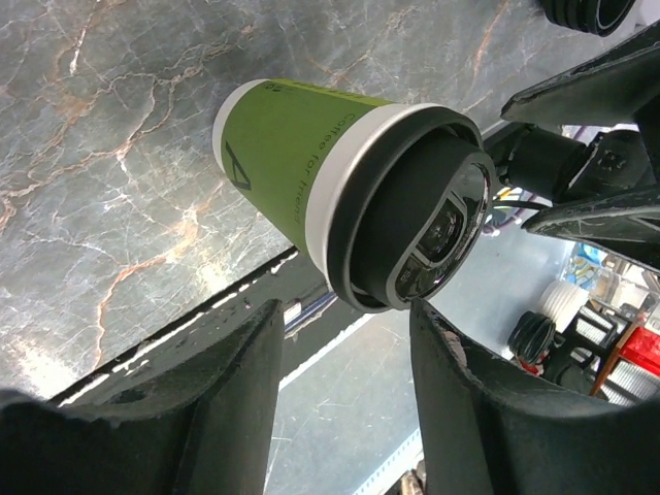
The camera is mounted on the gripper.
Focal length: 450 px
- sensor-to-spot at (307, 275) distance (cm): 33.9
- the cup at (361, 206) distance from viewpoint (cm): 15.0
- closer one (the spot at (648, 201), the spot at (182, 468)): spot at (182, 468)
- the spot at (330, 200) distance from lens (cm): 15.4
- direct distance the cup at (361, 206)–the spot at (307, 275) (cm): 19.4
- further back: the spot at (130, 384) or the spot at (601, 345): spot at (601, 345)
- the spot at (308, 318) camera depth (cm): 35.9
